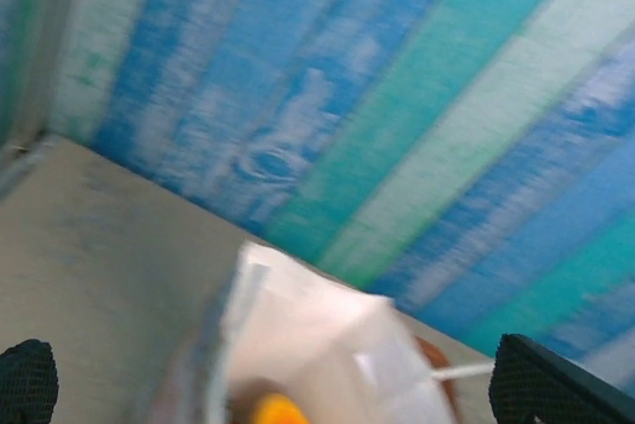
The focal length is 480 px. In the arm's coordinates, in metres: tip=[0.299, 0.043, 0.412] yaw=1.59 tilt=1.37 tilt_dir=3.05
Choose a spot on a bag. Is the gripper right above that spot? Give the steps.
Bag: at (367, 356)
Where the gripper would land: below the picture
Gap right in the picture ≈ 0.168 m
Gap up in the picture ≈ 0.142 m
Picture right, in the arm's axes = (cos(yaw), sin(yaw)) = (cos(1.59), sin(1.59)) = (-0.019, 1.000)
Picture up, in the arm's axes = (-sin(yaw), cos(yaw)) = (-1.000, -0.019)
Move = gap right · picture right + gap up · picture up = 0.168 · (-0.019, 1.000) + 0.142 · (-1.000, -0.019) = (-0.145, 0.165) m
Target = tip + move = (0.299, 0.043) + (-0.145, 0.165) = (0.154, 0.208) m
Length of the move = √((-0.145)² + 0.165²) = 0.220 m
Lined up (within 0.02 m)? 0.220 ≥ 0.02, so no
